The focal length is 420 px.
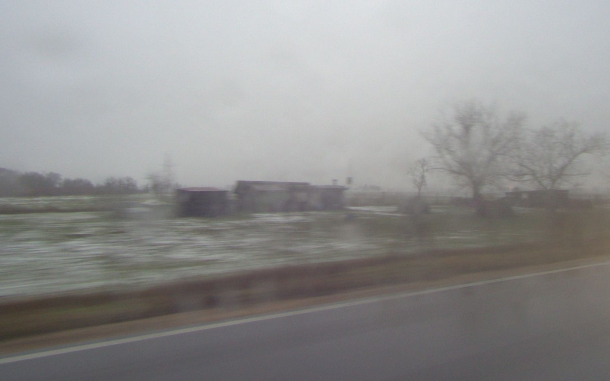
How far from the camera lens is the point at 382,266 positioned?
10.7 meters

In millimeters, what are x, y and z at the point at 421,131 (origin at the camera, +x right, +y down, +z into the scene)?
(10944, -5296, 39728)

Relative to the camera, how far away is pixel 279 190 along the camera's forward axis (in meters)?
42.7

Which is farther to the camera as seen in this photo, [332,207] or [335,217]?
[332,207]

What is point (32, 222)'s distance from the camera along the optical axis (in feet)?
85.1

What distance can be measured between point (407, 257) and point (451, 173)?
25652 millimetres

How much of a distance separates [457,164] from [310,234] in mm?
21117

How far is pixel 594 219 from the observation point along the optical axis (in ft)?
57.7

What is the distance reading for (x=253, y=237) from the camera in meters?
19.5

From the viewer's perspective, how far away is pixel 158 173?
37383mm

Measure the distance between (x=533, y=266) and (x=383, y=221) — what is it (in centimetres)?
2074

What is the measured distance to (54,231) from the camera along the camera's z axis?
2151 cm

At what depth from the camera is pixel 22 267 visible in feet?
40.7

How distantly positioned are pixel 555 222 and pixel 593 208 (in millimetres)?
3097

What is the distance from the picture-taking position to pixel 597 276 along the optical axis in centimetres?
757

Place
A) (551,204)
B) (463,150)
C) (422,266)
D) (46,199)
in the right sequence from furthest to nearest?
(46,199) → (463,150) → (551,204) → (422,266)

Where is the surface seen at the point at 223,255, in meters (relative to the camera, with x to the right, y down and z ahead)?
(-2.79, 2.14, 14.53)

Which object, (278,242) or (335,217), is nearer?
(278,242)

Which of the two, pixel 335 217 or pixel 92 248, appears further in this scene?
pixel 335 217

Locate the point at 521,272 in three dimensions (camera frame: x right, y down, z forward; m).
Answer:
(4.04, 1.46, 7.92)

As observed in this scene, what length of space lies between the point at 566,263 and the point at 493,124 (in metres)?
32.3

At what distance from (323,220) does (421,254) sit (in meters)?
16.7

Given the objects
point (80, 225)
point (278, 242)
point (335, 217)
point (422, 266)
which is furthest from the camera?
point (335, 217)
